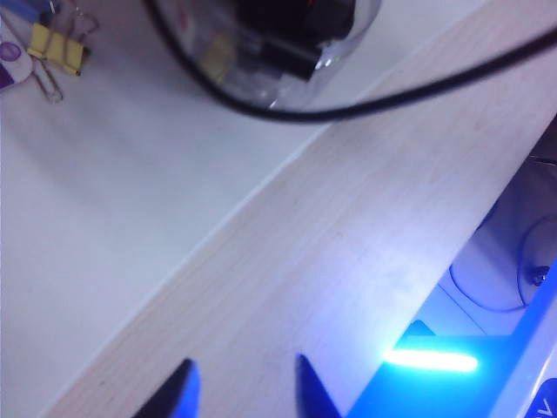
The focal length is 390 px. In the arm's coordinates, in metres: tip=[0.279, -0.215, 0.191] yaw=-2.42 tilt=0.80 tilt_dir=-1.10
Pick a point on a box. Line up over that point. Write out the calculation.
Box: pixel (262, 52)
Spot straight below the gripper: (203, 332)
Error right in the picture: about -0.001 m
Error up in the picture: about 0.084 m
Picture right, in the arm's axes = (cos(yaw), sin(yaw)) = (cos(-2.42), sin(-2.42)) = (-0.751, -0.661)
Picture up, in the arm's axes = (-sin(yaw), cos(yaw)) = (0.661, -0.751)
Move = error right * picture right + error up * picture up = -0.001 * (-0.751, -0.661) + 0.084 * (0.661, -0.751) = (0.056, -0.062) m
Goal = tip + move = (0.279, -0.215) + (0.056, -0.062) = (0.335, -0.277) m
Length of the move = sqrt(0.056^2 + (-0.062)^2) = 0.084 m
Lined up before moving (within 0.02 m)? 0.084 >= 0.02, so no
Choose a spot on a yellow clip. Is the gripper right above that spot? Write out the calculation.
Yellow clip: pixel (57, 48)
Spot straight below the gripper: (203, 332)
Error right in the picture: about -0.089 m
Error up in the picture: about 0.142 m
Picture right, in the arm's axes = (cos(yaw), sin(yaw)) = (cos(-2.42), sin(-2.42)) = (-0.751, -0.661)
Picture up, in the arm's axes = (-sin(yaw), cos(yaw)) = (0.661, -0.751)
Move = error right * picture right + error up * picture up = -0.089 * (-0.751, -0.661) + 0.142 * (0.661, -0.751) = (0.161, -0.048) m
Goal = tip + move = (0.279, -0.215) + (0.161, -0.048) = (0.440, -0.263) m
Length of the move = sqrt(0.161^2 + (-0.048)^2) = 0.168 m
Lined up (within 0.02 m)? 0.168 >= 0.02, so no
